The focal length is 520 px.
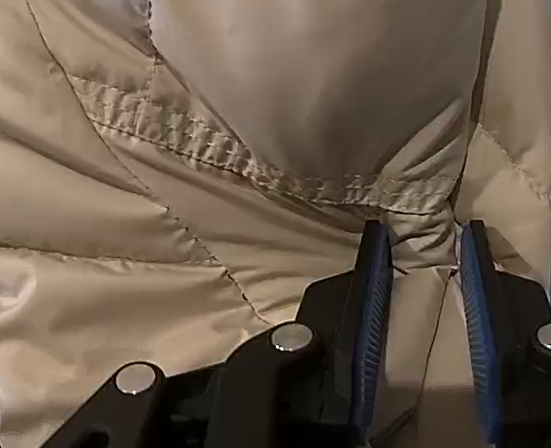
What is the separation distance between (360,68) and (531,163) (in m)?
0.05

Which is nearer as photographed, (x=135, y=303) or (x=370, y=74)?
(x=370, y=74)

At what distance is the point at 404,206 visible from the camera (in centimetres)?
11.5

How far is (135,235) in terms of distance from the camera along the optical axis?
4.48 inches

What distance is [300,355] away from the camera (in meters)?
0.08

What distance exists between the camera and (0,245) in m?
0.11

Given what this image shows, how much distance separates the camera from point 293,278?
11.9cm

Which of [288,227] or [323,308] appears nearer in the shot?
[323,308]

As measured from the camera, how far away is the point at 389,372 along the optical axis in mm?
109

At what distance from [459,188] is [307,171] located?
0.121 ft

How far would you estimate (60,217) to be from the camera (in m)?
0.11

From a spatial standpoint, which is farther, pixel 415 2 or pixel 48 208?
pixel 48 208

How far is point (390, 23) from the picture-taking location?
8.8 centimetres

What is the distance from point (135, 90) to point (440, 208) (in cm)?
7.3

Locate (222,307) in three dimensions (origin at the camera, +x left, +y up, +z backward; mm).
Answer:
(13, -20, -121)

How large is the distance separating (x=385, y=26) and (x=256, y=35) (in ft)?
0.08

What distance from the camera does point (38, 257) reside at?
112 millimetres

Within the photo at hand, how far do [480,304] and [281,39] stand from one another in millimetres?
61

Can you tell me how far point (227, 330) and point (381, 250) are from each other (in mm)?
40

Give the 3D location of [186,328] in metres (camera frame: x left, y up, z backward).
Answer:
(0.022, -0.025, -0.120)

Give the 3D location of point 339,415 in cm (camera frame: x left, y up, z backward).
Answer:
(-0.8, -2.9, -7.3)
